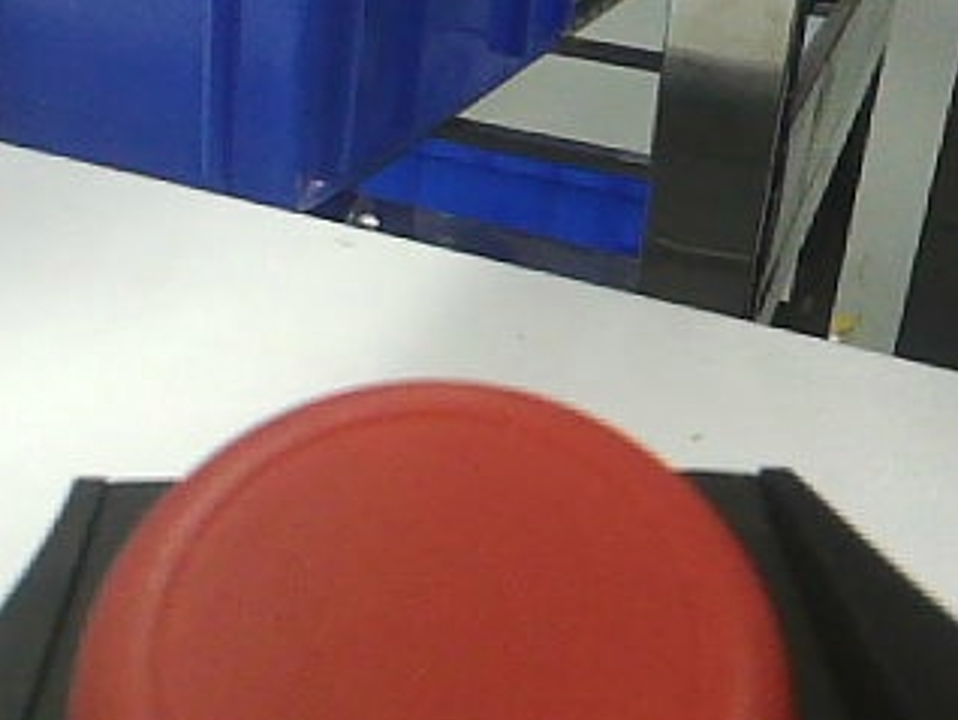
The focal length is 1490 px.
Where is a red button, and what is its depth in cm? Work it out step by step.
Pixel: (435, 688)
Edge pixels: (76, 671), (784, 671)
Apparent size = 784 - 76 = 708 px
Physical size ~ 3.8 cm
Depth = focal length * physical size / apparent size = 1490 * 3.8 / 708 = 8.0 cm
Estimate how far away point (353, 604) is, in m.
0.084
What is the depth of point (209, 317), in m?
0.389
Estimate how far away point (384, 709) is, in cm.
7.8
